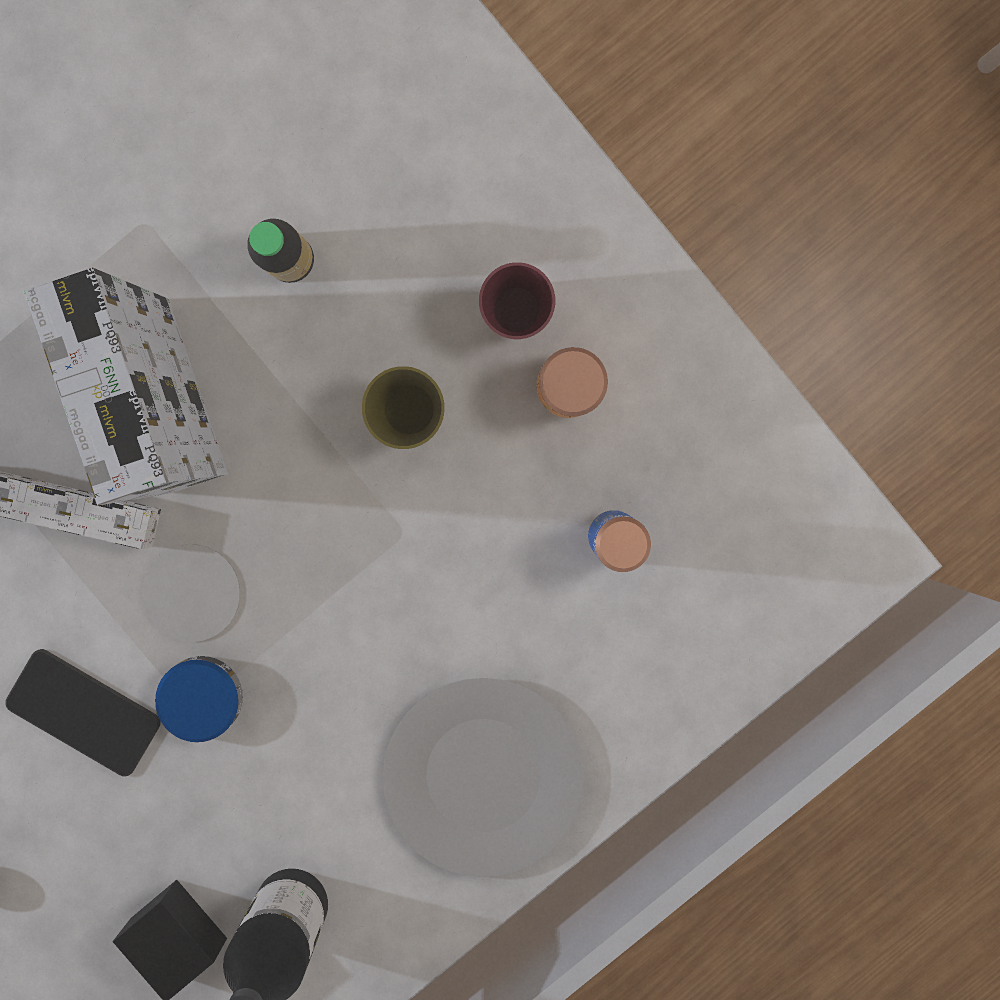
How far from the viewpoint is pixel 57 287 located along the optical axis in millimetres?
1282

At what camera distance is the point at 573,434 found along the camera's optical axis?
62.10 inches

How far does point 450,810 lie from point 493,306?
524 millimetres

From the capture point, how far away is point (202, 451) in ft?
4.87

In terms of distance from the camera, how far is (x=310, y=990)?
160.2 cm

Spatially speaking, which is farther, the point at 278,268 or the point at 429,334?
the point at 429,334

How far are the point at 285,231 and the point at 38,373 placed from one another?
13.00 inches

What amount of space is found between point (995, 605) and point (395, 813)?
0.64 m

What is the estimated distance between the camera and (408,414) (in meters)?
1.57

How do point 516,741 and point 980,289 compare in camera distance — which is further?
point 980,289

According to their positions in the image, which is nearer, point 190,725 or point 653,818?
point 190,725

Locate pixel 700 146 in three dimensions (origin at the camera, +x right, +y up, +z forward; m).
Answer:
(0.324, 0.571, 2.463)

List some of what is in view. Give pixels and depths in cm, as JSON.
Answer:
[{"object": "phone", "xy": [82, 712], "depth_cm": 158.3}, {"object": "bottle", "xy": [280, 250], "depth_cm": 143.1}]

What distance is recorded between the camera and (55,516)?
1.54m

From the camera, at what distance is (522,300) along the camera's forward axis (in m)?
1.57

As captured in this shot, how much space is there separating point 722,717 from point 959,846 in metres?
1.11

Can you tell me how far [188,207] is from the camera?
156.9 centimetres

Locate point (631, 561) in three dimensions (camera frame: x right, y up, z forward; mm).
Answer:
(125, -58, 1448)
